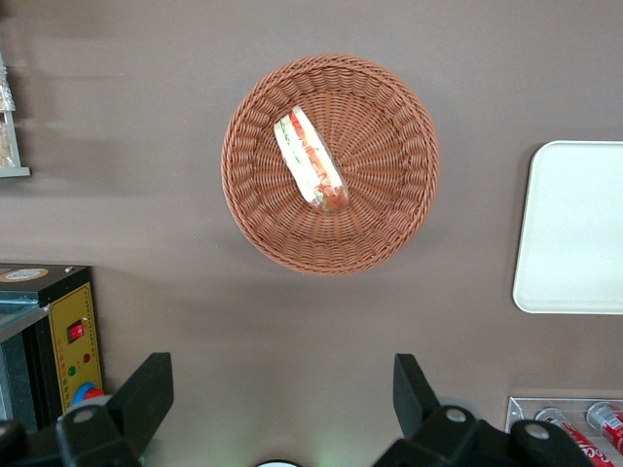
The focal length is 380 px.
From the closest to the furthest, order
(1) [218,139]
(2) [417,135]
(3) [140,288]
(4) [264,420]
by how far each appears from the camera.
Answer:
(2) [417,135], (1) [218,139], (3) [140,288], (4) [264,420]

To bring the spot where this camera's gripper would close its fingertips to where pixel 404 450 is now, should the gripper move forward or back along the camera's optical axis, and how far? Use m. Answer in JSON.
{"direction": "back", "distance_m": 0.079}

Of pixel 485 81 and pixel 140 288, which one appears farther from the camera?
pixel 140 288

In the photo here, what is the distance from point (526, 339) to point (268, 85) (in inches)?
22.01

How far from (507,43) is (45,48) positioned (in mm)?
647

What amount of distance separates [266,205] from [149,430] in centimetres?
44.9

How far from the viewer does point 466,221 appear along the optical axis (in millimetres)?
572

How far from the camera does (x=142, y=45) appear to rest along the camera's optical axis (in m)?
0.528

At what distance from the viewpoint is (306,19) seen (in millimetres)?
516

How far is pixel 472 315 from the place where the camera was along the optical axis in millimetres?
607

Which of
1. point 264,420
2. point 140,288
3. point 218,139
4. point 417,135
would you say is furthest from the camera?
point 264,420

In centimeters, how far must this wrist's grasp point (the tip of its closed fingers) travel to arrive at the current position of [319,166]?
32.1

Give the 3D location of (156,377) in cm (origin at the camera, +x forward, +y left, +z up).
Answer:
(13.4, 5.6, -5.0)

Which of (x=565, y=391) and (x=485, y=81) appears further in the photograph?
(x=565, y=391)

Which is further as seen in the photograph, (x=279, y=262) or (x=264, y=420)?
(x=264, y=420)

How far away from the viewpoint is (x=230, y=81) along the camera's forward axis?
53.6 cm

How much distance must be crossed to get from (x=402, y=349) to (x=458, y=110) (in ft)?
1.255

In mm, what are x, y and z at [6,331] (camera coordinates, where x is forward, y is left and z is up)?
(453, 371, -112)

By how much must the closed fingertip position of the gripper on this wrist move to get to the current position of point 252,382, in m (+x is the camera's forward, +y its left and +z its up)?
(0.482, 0.094, -0.195)

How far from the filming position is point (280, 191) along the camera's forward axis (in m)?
0.558

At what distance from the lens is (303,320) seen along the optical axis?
61.7cm

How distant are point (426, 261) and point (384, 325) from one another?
0.411 ft

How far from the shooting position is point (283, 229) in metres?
0.566

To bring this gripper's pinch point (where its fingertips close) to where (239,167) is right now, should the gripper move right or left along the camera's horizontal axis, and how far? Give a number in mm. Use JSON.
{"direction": "left", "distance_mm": 92}

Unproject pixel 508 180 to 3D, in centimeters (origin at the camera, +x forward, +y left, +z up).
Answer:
(55.7, -28.8, 8.6)

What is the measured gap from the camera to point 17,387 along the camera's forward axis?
1.670 ft

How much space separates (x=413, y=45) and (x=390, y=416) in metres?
0.595
